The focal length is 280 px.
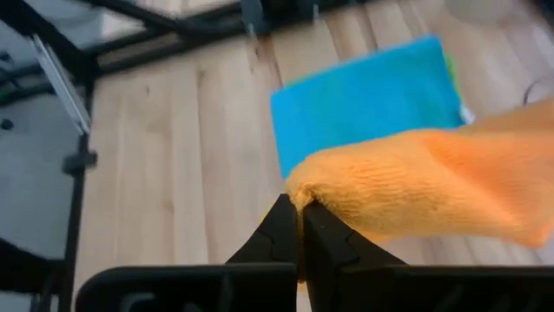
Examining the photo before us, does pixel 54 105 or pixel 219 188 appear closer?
pixel 219 188

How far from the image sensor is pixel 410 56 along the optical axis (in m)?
0.309

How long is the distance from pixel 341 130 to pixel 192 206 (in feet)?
0.754

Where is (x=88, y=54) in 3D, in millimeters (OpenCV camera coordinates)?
(-332, -179, 490)

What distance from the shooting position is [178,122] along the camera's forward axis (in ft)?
1.509

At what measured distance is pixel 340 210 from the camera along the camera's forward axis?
0.105 meters

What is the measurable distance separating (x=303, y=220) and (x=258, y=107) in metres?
0.367

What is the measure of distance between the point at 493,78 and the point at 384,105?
209 millimetres

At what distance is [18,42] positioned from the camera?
0.410 m

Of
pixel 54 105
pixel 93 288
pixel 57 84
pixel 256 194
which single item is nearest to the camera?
pixel 93 288

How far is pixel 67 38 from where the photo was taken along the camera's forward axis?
1.464ft

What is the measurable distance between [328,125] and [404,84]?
0.301ft

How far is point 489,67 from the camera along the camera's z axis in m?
0.396

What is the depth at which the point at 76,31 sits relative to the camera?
477 millimetres

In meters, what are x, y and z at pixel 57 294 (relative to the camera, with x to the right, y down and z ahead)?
(-0.299, 0.189, 0.378)

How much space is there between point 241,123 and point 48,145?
1.186ft

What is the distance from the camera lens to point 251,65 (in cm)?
47.6

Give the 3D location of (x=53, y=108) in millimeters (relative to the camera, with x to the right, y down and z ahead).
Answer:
(-427, -91, 531)

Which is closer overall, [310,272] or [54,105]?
[310,272]

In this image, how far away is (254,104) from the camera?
44.4 centimetres

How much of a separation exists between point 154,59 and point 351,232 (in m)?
0.549

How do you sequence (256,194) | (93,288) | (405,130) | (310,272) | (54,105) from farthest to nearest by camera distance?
(54,105), (256,194), (405,130), (310,272), (93,288)
